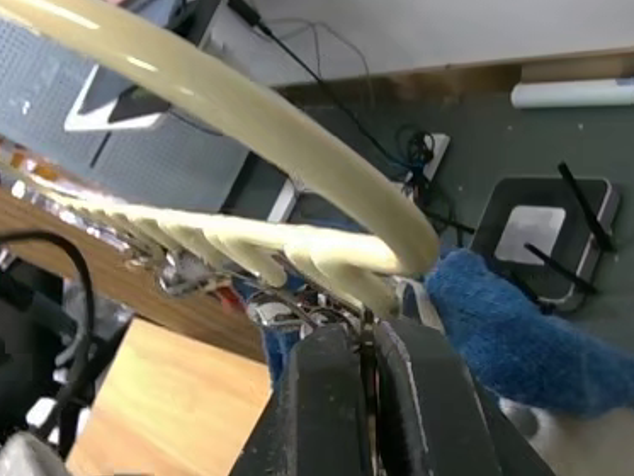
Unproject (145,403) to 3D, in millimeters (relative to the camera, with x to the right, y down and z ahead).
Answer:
(-165, 160, 629)

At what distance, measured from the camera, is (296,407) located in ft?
0.23

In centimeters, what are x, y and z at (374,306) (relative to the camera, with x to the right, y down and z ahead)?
(0.8, 1.0, 9.2)

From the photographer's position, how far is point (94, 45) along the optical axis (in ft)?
0.24

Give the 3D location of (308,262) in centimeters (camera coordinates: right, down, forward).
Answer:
(-0.1, 0.4, 9.2)

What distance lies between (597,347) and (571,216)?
96.6cm

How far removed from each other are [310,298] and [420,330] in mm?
29

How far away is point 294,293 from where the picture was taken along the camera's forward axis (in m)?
0.12

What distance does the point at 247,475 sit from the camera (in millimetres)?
66

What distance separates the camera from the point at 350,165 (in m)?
0.08

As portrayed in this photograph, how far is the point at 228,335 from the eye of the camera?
0.64 m

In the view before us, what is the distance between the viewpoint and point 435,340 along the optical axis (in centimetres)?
8.3

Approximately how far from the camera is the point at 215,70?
7.1 centimetres

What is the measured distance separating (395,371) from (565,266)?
3.390ft

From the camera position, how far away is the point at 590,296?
1055 millimetres

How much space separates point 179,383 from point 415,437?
0.57 meters
